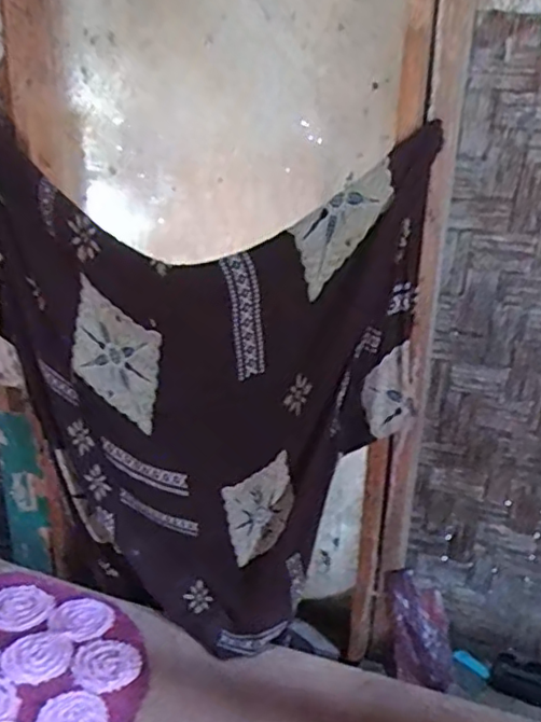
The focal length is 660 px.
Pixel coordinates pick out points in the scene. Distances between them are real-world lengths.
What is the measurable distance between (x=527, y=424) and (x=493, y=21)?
44.5cm

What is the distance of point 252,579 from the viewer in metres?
0.811

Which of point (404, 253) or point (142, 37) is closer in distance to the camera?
point (404, 253)

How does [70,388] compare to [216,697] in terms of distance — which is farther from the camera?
[70,388]

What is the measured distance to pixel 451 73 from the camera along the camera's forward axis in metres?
0.656

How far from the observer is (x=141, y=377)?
2.609 ft

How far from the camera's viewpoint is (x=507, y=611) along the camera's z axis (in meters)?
0.888

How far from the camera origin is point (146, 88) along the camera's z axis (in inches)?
33.99

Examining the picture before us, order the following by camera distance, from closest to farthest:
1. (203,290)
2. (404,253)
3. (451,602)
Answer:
(404,253)
(203,290)
(451,602)

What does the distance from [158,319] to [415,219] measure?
1.005 feet

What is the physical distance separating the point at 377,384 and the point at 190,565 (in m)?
0.346

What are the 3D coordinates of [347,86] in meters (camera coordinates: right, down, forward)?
(0.081, -0.286, 0.714)

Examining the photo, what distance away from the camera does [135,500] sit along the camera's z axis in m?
0.840

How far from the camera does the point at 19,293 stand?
83.7cm

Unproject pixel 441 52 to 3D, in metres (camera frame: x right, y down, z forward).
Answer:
(0.162, -0.291, 0.646)

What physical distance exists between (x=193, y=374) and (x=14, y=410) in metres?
0.348

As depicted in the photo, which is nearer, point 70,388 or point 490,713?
point 490,713

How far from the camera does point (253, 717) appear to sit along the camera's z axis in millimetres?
696

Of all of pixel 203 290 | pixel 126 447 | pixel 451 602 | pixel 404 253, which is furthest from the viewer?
pixel 451 602

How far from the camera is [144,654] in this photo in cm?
77.8

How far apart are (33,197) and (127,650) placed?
1.778 ft

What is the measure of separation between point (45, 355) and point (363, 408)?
0.408 m

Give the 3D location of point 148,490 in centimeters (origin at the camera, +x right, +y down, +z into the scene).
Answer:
(-15.5, 16.5, 82.9)
